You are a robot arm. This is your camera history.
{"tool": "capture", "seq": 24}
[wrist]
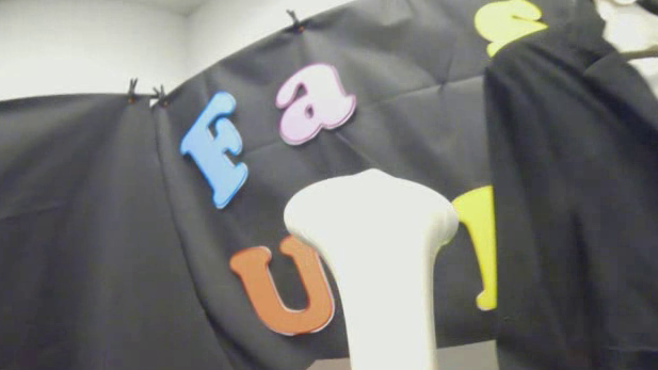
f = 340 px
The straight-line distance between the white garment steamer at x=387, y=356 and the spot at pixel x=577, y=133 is twenty-nine centimetres.
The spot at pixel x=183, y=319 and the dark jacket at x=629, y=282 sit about one hundred two centimetres from each other.
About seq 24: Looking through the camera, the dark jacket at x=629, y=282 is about twenty-one centimetres away.
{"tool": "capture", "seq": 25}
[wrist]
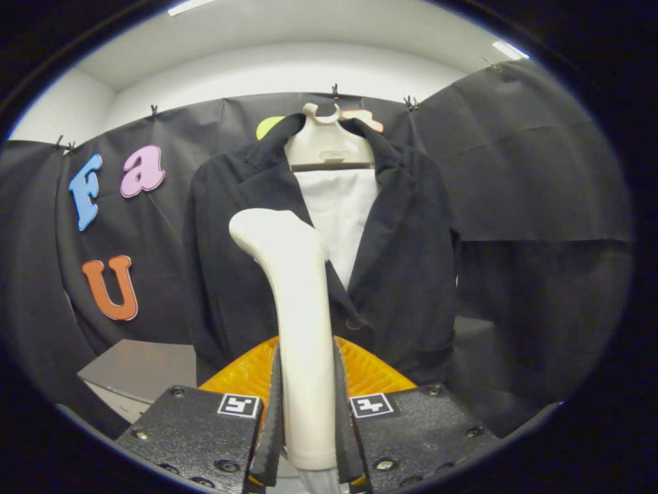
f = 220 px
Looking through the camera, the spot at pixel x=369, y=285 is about twenty-eight centimetres away.
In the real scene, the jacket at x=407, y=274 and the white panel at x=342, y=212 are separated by fourteen centimetres, point to point.
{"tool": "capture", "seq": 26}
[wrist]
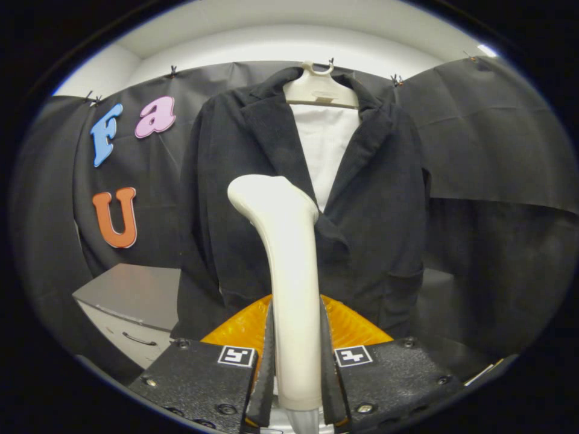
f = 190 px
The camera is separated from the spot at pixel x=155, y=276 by forty-seven centimetres.
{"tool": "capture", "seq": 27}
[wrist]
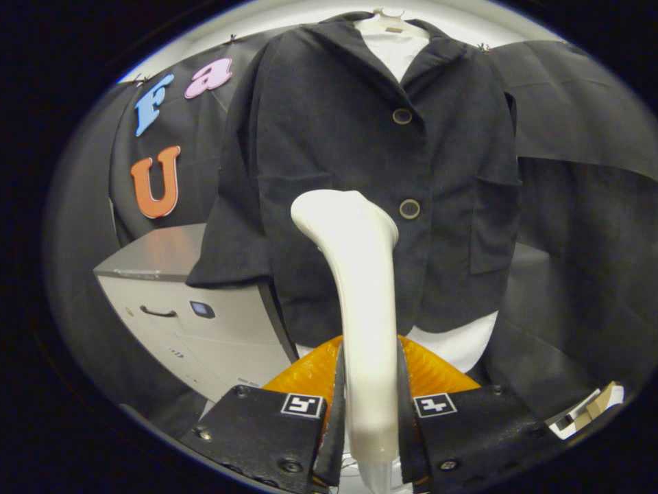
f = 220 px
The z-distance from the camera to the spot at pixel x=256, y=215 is thirty centimetres.
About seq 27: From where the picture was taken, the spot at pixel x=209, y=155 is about sixty-two centimetres away.
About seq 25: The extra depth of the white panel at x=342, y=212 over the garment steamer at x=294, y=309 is seventeen centimetres.
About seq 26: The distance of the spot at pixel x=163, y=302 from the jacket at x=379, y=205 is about fifty-one centimetres.
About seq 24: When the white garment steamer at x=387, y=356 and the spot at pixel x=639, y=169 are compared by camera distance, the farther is the spot at pixel x=639, y=169.
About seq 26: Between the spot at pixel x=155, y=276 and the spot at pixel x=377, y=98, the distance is seventy-eight centimetres.
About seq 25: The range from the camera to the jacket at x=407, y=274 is thirty centimetres.
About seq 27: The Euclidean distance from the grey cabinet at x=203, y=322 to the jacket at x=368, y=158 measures thirty-nine centimetres.
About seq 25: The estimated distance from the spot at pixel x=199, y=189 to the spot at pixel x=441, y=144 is ninety-four centimetres.
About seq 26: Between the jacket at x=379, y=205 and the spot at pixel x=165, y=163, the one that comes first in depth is the jacket at x=379, y=205.
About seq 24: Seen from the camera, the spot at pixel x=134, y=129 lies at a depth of ninety-six centimetres.
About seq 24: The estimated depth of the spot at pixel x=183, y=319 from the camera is eighty-seven centimetres.
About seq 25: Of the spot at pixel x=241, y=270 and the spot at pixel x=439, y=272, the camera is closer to the spot at pixel x=241, y=270.
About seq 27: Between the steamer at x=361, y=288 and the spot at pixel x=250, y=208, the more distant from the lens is the spot at pixel x=250, y=208.
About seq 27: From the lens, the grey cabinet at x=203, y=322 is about thirty-two centimetres away.
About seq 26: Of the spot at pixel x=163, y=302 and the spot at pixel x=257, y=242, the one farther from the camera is the spot at pixel x=163, y=302.
